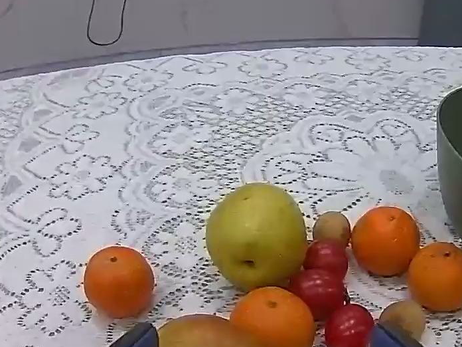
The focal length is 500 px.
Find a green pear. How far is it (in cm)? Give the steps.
Pixel: (255, 230)
Opposite edges: (230, 193), (284, 281)
Size in the image = √((284 − 230)² + (281 − 193)²) = 103 px
Physical size ≈ 6.2 cm
Depth = focal length × physical size ÷ size in the image = 500 × 6.2 ÷ 103 = 30.1 cm
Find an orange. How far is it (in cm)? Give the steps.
Pixel: (385, 239)
Opposite edges: (385, 206), (385, 275)
Size in the image = 275 − 206 = 69 px
Physical size ≈ 4.5 cm
Depth = focal length × physical size ÷ size in the image = 500 × 4.5 ÷ 69 = 32.6 cm
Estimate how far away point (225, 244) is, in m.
0.28
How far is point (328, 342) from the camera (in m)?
0.27
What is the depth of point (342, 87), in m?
0.55
